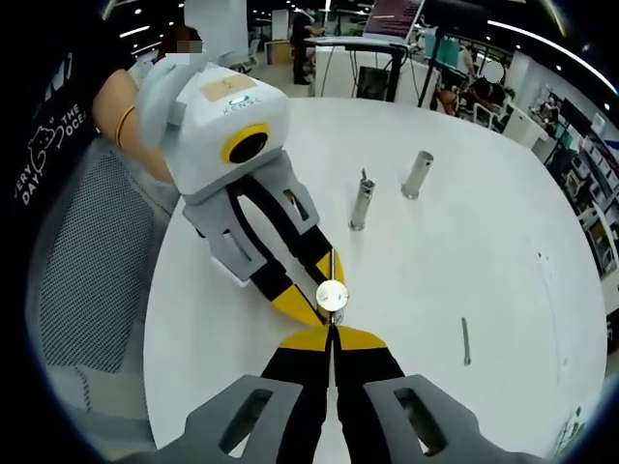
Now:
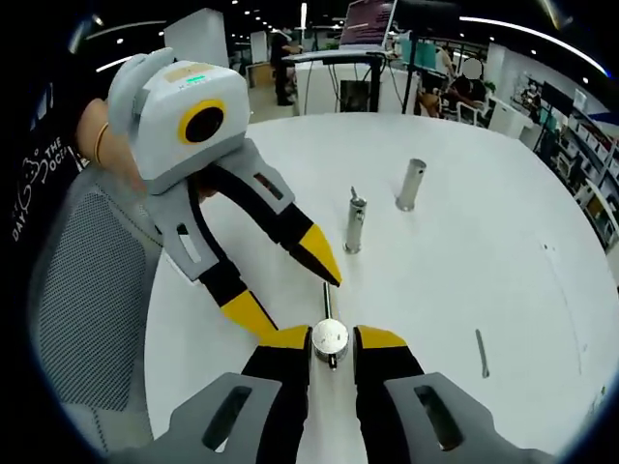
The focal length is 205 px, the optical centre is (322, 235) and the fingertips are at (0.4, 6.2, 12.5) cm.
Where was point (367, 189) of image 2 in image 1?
[376, 172]
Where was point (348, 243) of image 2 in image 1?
[353, 220]
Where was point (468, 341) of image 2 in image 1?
[454, 328]
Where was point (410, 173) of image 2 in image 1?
[418, 164]
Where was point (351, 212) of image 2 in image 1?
[360, 191]
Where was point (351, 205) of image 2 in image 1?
[361, 185]
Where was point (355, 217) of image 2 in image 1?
[363, 197]
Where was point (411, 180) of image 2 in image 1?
[417, 171]
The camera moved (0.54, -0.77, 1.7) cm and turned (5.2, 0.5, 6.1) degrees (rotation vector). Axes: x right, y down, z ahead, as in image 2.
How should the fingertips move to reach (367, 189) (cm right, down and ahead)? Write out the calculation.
Same point in image 1: (376, 172)
Lens distortion: small
Without the rotation = (376, 172) rotated by (-5.2, -0.5, -6.1) degrees = (367, 187)
Disparity in y = 187 - 189 = -2 px, too small to triangulate
Depth by eye ≈ 26.2 cm
Right of the camera ≈ 5.8 cm
Down from the camera ≈ -6.1 cm
Offset = (right, down, depth) - fingertips = (5.8, -6.1, 26.2) - (0.4, 6.2, 12.5) = (5.4, -12.3, 13.7) cm
If I closed now, would that point be between the fingertips? no
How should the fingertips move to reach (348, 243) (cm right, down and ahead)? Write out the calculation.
Same point in image 1: (353, 220)
Lens distortion: small
Without the rotation = (353, 220) rotated by (-5.2, -0.5, -6.1) degrees = (350, 236)
Disparity in y = 236 - 243 = -7 px, too small to triangulate
Depth by eye ≈ 19.4 cm
Right of the camera = (x - centre x) · depth / focal length = (348 - 322) · 19.4 / 205 = 2.5 cm
Down from the camera = (y - centre y) · depth / focal length = (243 - 235) · 19.4 / 205 = 0.8 cm
Offset = (right, down, depth) - fingertips = (2.5, 0.8, 19.4) - (0.4, 6.2, 12.5) = (2.1, -5.4, 6.9) cm
If I closed now, would that point be between the fingertips? no
